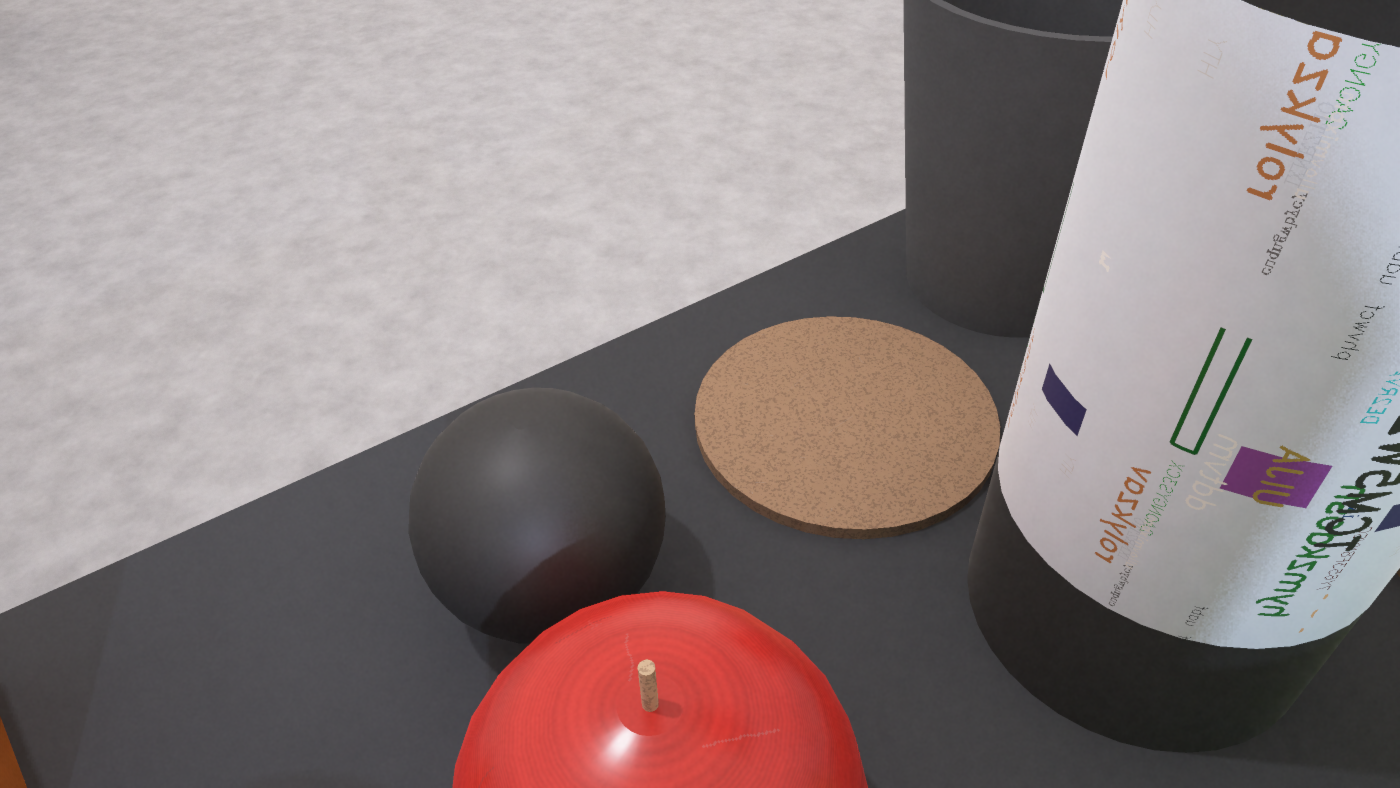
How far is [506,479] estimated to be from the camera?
19.3cm

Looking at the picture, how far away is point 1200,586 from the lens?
16.9 centimetres

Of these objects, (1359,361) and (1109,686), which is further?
(1109,686)

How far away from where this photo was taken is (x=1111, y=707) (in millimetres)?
201

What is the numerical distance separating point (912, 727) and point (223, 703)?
0.153 metres

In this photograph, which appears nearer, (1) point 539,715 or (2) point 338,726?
(1) point 539,715

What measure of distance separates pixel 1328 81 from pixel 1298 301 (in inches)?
1.18

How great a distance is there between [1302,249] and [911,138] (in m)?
0.169

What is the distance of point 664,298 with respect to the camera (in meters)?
1.749

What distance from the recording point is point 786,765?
0.143 metres

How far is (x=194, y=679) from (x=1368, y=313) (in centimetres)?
23.7

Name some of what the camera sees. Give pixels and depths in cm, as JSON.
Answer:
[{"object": "coaster", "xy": [847, 427], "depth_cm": 27.1}]

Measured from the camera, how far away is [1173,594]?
0.568 feet

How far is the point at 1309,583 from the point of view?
0.538 ft

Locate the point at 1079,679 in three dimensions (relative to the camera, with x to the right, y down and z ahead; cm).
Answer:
(7.9, 5.9, 20.1)

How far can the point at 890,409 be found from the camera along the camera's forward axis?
0.276 m

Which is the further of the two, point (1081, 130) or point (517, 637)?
point (1081, 130)

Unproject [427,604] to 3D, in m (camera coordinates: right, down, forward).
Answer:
(-0.066, 0.051, 0.236)
